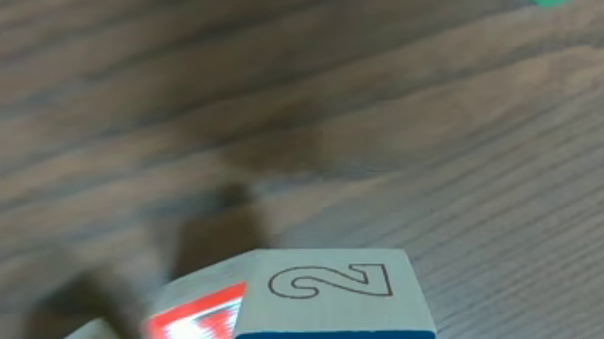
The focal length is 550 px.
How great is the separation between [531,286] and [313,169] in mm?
79

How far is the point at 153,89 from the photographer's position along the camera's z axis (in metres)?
0.156

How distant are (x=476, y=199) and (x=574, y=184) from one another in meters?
0.032

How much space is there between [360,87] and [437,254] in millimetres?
56

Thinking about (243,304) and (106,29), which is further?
(106,29)

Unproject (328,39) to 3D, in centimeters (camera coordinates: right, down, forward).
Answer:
(0.8, -3.7, 15.8)

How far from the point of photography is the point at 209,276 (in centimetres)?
14.8

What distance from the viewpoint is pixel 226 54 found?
15.6 cm

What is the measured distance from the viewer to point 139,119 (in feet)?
0.513

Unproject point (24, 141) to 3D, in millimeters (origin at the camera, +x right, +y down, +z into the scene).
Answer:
(-77, -8, 155)

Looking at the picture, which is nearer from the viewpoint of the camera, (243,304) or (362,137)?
(243,304)

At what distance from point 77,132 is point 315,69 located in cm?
6.9

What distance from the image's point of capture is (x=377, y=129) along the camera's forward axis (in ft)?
0.526

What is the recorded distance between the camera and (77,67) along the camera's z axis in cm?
15.4

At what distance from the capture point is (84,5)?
0.502 feet

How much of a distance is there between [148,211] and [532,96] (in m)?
0.119

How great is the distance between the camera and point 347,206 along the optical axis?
6.36 inches

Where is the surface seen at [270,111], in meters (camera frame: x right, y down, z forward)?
(-0.009, -0.017, 0.158)

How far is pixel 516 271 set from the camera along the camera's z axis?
16.6 centimetres
